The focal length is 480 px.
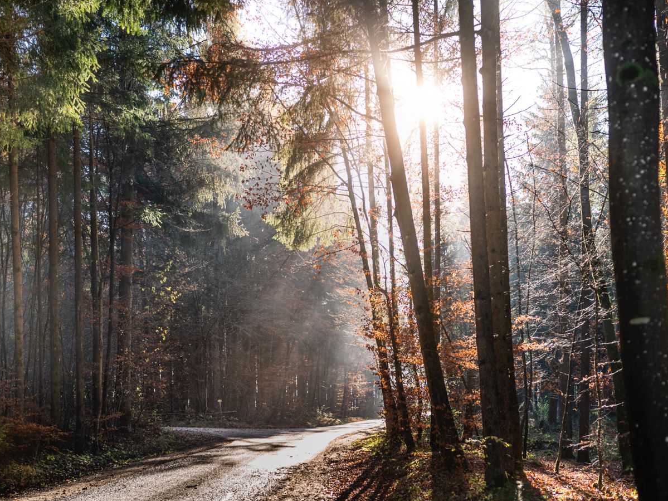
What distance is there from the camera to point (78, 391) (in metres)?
13.3

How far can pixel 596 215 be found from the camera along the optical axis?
1673 cm

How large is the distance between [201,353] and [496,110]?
82.4 ft

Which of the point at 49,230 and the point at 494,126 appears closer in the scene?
the point at 494,126

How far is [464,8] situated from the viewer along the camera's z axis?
7.59 m

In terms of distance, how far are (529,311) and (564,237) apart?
4.98 metres

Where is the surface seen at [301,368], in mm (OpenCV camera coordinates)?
(-2089, 7861, 31757)

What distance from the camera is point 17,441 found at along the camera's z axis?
1107cm

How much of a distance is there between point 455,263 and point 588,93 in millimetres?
17190

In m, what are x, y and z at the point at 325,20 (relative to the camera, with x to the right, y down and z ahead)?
(-0.14, -4.47, 9.52)

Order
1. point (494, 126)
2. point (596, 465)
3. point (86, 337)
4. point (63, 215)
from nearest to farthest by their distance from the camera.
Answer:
point (494, 126) < point (596, 465) < point (63, 215) < point (86, 337)

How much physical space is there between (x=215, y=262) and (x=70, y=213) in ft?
36.1

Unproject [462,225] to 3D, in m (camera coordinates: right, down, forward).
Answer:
(5.89, -1.12, 21.49)

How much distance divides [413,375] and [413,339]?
1.32m

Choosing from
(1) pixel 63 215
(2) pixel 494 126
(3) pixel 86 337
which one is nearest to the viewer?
(2) pixel 494 126

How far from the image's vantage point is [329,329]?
31293 mm

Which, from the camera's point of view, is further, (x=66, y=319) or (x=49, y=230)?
(x=66, y=319)

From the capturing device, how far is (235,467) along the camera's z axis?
11.1m

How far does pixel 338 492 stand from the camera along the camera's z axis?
876 cm

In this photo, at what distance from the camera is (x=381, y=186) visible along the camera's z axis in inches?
597

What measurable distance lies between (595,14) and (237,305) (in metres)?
22.1

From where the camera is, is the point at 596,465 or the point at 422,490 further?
the point at 596,465

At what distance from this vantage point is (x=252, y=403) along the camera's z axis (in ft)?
99.5
